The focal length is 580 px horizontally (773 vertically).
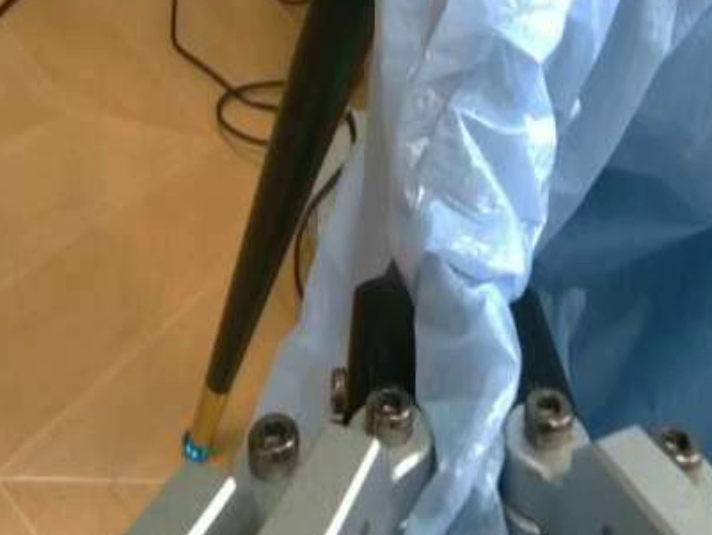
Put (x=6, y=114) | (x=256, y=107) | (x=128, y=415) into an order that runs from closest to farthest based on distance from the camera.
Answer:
1. (x=128, y=415)
2. (x=6, y=114)
3. (x=256, y=107)

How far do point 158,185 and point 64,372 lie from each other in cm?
22.9

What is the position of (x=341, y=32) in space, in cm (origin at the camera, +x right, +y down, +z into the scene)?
(-0.8, -11.1, 36.4)

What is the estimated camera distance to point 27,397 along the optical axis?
612mm

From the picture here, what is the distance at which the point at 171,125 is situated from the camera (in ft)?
2.758

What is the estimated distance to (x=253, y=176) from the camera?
845mm

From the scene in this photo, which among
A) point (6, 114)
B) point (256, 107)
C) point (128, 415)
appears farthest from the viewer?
point (256, 107)

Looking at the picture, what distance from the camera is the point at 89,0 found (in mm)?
903

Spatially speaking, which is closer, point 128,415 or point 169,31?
point 128,415

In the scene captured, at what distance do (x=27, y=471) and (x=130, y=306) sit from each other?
6.75 inches

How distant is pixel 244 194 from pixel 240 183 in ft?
0.043

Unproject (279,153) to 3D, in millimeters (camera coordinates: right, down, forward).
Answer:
(-54, -62, 420)

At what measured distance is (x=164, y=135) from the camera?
828mm

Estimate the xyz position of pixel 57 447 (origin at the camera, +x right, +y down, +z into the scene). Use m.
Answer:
(-0.301, 0.136, 0.600)

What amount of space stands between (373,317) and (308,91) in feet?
0.970

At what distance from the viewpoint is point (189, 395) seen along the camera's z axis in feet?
2.190

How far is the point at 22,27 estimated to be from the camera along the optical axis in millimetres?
833

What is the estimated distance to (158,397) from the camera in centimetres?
65.6

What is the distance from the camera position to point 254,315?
20.24 inches

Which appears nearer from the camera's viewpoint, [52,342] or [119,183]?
[52,342]

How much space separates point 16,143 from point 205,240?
24.8cm

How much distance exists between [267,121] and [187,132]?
121mm

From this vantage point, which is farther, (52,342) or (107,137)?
(107,137)
